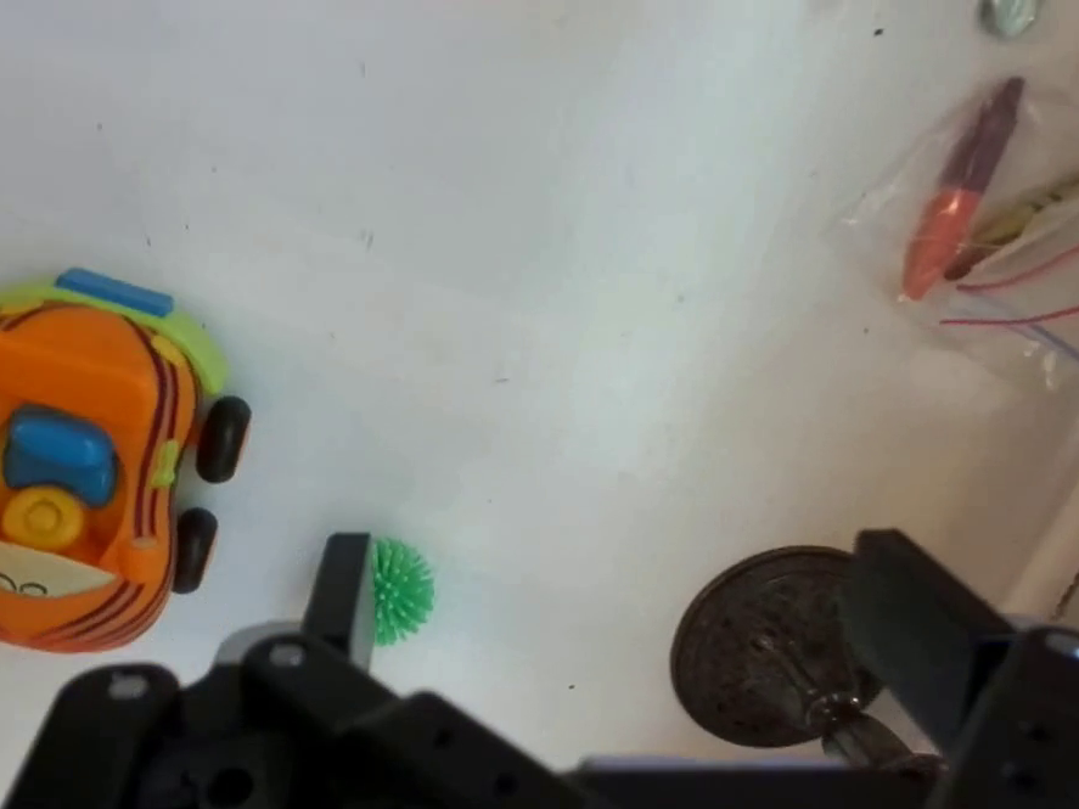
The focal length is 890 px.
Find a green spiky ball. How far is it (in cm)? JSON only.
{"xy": [403, 591], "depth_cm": 29.7}
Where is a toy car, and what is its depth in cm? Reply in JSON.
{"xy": [55, 487], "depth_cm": 25.4}
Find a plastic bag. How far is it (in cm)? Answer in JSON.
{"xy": [1026, 230], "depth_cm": 30.1}
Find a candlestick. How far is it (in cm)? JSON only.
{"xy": [759, 645], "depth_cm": 34.9}
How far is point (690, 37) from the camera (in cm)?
27.2
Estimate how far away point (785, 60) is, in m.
0.277
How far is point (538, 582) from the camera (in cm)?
33.9
